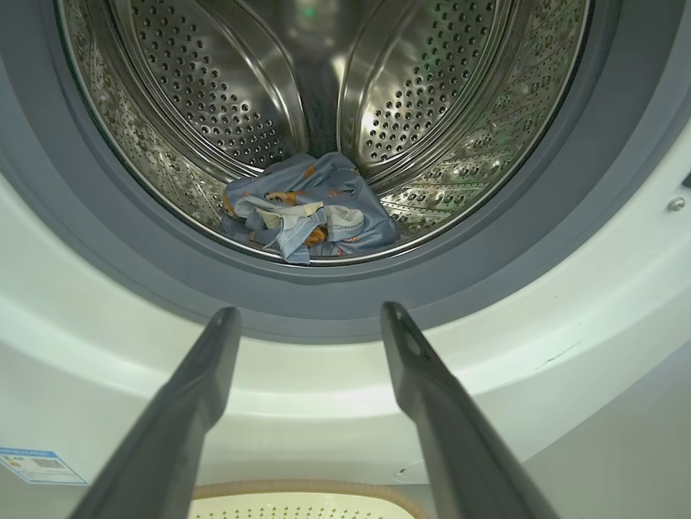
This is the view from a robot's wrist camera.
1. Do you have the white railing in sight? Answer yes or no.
no
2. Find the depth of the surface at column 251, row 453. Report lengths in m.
0.331 m
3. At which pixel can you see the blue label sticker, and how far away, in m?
column 33, row 466, 0.325 m
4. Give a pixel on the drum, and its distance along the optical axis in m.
column 314, row 209, 0.314 m
